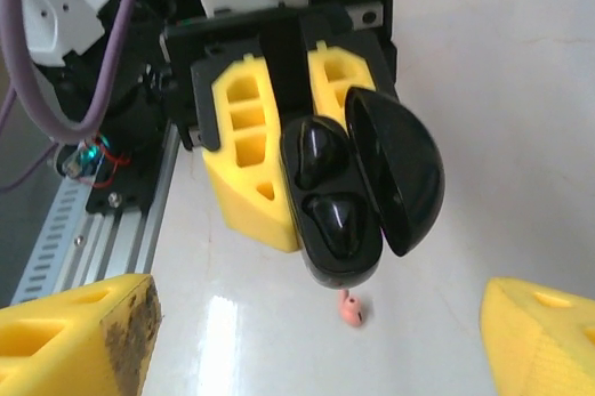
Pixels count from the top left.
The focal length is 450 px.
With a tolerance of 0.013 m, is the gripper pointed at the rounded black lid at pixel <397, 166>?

Nope.

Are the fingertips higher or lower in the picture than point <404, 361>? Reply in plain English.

In the picture, the fingertips appear higher than point <404, 361>.

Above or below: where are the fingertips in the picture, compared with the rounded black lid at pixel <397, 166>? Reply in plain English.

The fingertips appear below the rounded black lid at pixel <397, 166> in the picture.

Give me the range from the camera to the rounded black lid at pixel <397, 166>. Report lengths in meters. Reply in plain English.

The camera sees the rounded black lid at pixel <397, 166> at a depth of 0.108 m.

